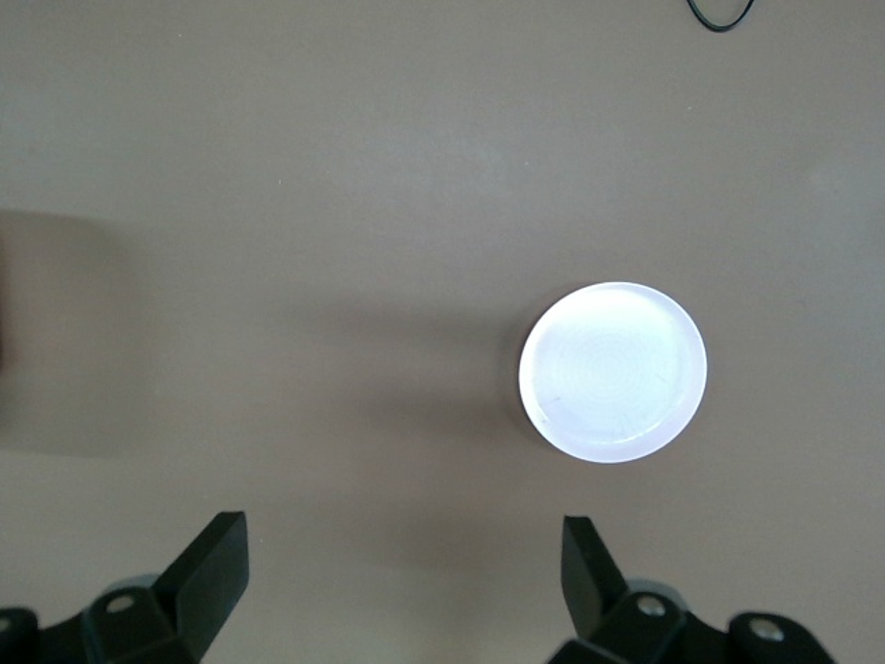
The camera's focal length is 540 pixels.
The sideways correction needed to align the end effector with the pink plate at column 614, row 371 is 186 millimetres to the right.
